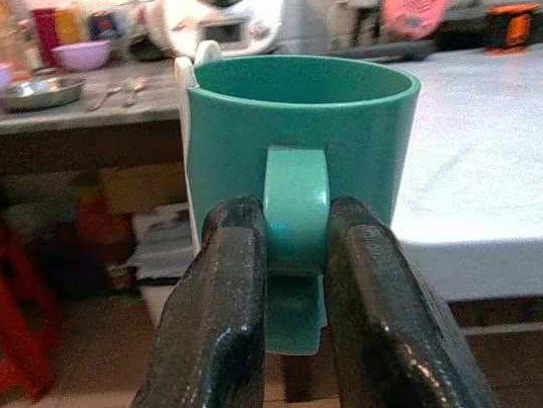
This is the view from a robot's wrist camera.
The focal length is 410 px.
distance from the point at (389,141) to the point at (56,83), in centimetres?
82.9 cm

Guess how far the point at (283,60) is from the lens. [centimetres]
16.9 cm

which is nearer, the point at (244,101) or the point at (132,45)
The point at (244,101)

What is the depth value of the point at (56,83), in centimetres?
77.7 cm

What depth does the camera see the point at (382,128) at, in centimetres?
11.1 cm

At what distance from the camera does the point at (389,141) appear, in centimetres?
11.7 cm

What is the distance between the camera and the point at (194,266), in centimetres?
7.2 cm

